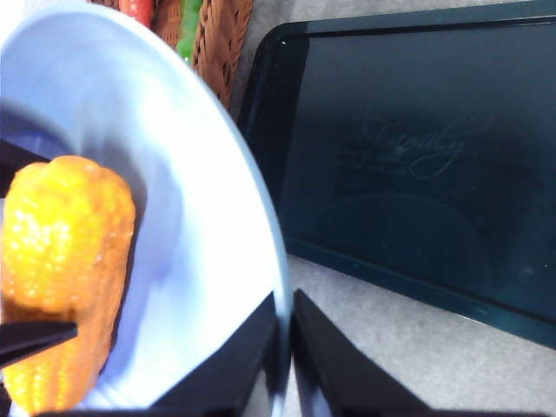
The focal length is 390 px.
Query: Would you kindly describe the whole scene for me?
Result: A white, rounded dish fills much of the left side, with a yellow-orange corn cob between dark gripper fingers. To the right is a dark rectangular item with rounded corners and faint script on it, resting on a grey surface. Part of a brown basket holding red and green items shows at the top.
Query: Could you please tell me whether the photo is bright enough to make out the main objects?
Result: Yes, the scene is well lit and the main objects are easy to make out.
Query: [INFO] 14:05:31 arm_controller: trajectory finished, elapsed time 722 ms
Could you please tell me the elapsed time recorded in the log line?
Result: 722 ms
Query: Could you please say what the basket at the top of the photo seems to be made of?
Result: It seems to be made of woven wicker or a similar material.
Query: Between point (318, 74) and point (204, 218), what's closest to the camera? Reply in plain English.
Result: Of point (318, 74) and point (204, 218), nearest the camera position is point (204, 218).
